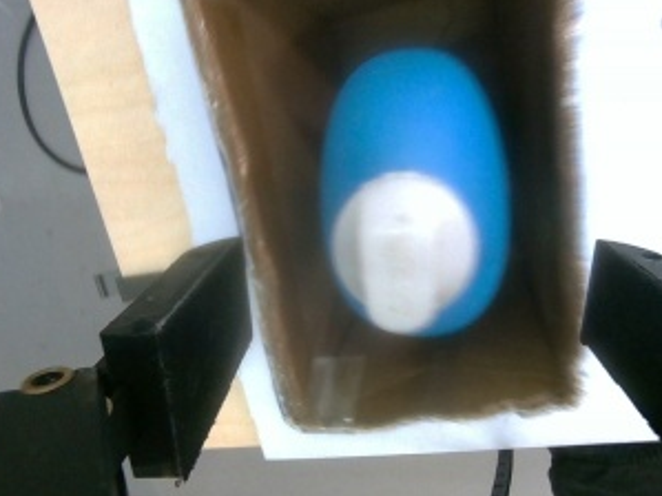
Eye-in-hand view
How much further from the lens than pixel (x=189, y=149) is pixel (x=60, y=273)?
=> Around 0.883 meters.
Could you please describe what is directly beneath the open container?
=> It appears to be resting on a white sheet, with light-coloured wood showing beside it.
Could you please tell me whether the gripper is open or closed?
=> It is open.
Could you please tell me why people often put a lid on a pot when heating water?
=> A lid keeps the heat in, so the water boils sooner and uses less energy.
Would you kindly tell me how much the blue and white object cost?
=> I'm sorry, but I can't tell its price from the photo.
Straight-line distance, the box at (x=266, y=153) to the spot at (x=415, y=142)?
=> Around 0.054 meters.
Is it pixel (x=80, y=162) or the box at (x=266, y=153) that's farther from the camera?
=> Pixel (x=80, y=162).
